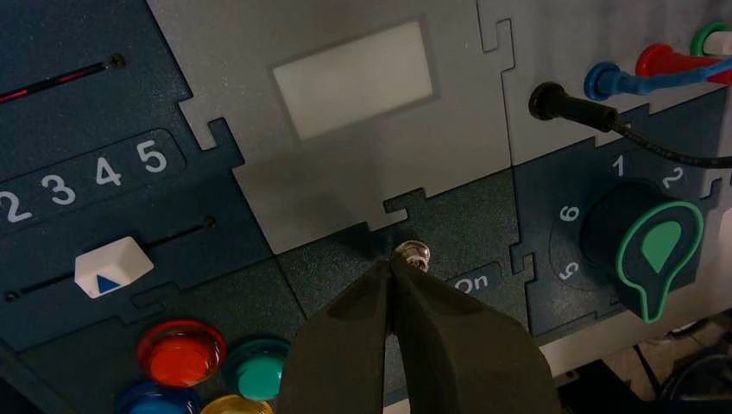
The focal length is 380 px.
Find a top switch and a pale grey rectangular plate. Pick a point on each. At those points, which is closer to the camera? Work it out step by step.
Top switch: pixel (413, 252), depth ≈ 15.1 cm
Pale grey rectangular plate: pixel (354, 78), depth ≈ 12.1 cm
Depths: 12.1 < 15.1
Closer: pale grey rectangular plate
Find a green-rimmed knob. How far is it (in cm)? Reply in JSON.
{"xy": [656, 250], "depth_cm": 15.5}
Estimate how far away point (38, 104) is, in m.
0.10
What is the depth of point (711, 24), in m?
0.14
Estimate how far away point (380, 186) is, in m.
0.14
